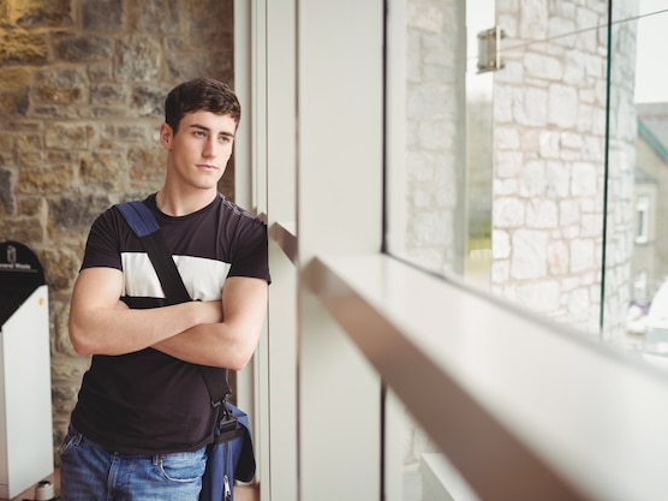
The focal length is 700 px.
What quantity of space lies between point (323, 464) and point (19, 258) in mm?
3584

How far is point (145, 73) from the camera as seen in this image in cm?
415

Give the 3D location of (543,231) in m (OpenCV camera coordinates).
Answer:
(0.16, -0.02, 0.55)

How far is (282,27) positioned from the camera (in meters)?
2.39

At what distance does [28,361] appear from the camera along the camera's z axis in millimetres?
3992

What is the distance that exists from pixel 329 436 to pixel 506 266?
22.5 inches

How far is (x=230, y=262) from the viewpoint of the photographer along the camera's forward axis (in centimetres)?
201

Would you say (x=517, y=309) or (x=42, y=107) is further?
(x=42, y=107)

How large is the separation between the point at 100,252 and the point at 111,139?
2.39m

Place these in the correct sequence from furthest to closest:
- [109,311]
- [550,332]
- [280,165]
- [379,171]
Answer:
1. [280,165]
2. [109,311]
3. [379,171]
4. [550,332]

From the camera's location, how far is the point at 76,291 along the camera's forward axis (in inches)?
78.3

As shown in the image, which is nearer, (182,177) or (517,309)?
(517,309)

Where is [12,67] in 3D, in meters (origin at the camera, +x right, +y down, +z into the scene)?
(-1.91, -1.09, 4.13)

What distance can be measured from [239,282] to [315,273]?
89 centimetres

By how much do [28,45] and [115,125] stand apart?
0.70m

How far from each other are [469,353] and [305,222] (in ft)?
2.18

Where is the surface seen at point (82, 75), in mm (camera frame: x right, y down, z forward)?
(-1495, -1042, 4130)

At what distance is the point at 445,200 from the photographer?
93cm

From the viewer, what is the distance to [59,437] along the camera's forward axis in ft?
14.2

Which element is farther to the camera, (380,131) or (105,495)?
(105,495)

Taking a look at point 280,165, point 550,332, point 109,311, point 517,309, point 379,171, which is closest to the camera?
point 550,332

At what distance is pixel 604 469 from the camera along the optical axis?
25 cm

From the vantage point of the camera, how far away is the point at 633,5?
0.42m
